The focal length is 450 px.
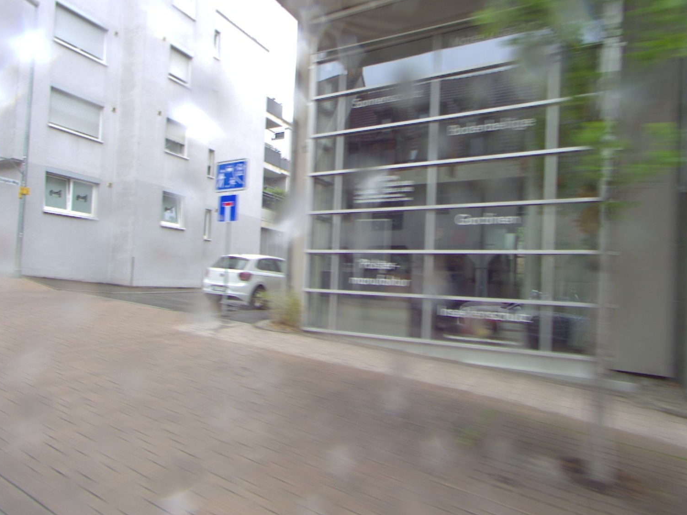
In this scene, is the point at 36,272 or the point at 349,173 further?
the point at 36,272

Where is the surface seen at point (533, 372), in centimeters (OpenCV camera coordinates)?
(275, 162, 668)

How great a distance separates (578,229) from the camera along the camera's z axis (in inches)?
342

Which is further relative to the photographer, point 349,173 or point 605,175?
point 349,173

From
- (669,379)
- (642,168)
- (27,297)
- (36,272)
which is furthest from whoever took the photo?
(36,272)

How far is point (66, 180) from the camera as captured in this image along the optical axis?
1525cm

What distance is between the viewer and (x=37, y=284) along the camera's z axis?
1279 cm

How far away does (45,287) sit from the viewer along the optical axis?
12445 mm

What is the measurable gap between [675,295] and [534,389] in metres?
2.63

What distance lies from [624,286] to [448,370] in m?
3.00

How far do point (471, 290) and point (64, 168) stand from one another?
44.6 feet

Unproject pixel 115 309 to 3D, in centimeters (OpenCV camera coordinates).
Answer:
(-496, 109, 955)

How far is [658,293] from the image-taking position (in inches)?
271

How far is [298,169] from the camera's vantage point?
9964 millimetres

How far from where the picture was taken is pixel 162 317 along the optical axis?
29.7 ft

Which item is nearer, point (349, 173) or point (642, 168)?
point (642, 168)

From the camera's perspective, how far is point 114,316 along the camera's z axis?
8.68 m

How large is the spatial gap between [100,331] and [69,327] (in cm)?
58

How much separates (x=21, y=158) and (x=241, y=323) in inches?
390

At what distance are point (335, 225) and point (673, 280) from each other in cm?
574

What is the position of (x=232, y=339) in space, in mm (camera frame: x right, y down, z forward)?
(-1886, 1331, 7525)

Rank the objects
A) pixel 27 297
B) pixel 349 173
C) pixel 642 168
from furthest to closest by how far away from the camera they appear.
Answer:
1. pixel 27 297
2. pixel 349 173
3. pixel 642 168

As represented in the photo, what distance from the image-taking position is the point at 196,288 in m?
18.2
